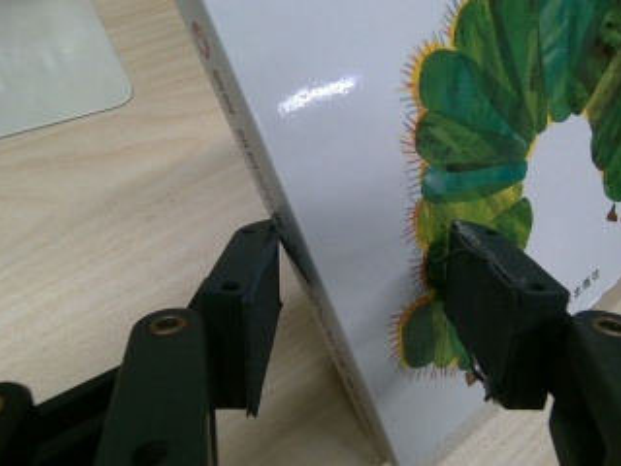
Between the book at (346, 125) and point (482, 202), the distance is 4cm.
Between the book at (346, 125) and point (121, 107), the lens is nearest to the book at (346, 125).
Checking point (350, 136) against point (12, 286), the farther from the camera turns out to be point (12, 286).
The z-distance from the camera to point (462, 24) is 9cm.
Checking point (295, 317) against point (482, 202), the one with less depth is point (482, 202).
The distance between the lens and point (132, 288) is 14cm.
